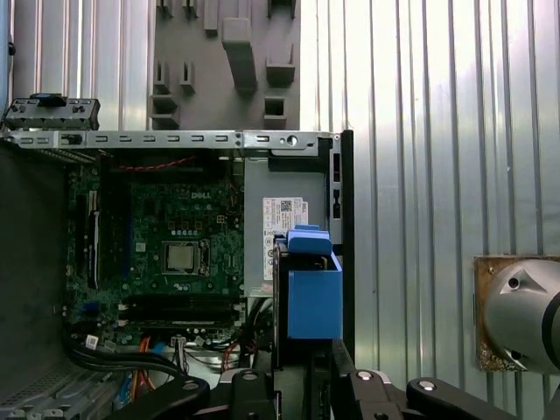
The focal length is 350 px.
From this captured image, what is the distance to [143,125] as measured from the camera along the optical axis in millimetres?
485

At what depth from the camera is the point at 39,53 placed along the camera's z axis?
0.49m

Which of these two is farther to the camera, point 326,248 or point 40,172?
point 40,172

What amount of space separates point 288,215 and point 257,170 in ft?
0.17

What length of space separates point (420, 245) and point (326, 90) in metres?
0.26

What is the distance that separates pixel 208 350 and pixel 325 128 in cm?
34.3

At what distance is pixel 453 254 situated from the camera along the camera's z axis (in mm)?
486

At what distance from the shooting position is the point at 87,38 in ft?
1.61

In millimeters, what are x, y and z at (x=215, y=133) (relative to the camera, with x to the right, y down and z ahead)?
(-59, -74, 314)

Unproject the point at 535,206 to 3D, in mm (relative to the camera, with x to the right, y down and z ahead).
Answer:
(366, -12, 492)

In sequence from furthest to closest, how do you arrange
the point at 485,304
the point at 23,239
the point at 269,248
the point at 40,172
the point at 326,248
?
1. the point at 485,304
2. the point at 40,172
3. the point at 23,239
4. the point at 269,248
5. the point at 326,248

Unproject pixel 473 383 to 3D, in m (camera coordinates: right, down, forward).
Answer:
(0.270, 0.237, 0.478)

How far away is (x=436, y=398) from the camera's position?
0.325ft

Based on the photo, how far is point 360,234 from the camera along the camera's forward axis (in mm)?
487

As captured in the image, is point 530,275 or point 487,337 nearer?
point 530,275

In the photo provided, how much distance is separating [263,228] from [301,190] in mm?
51

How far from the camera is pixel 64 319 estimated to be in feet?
1.49

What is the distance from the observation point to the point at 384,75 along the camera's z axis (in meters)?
0.50

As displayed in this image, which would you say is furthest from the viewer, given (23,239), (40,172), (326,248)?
(40,172)

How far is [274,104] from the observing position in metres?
0.46

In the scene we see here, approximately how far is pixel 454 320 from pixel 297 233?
444mm

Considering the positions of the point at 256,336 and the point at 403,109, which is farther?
the point at 403,109

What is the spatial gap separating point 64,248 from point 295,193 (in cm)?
33.6
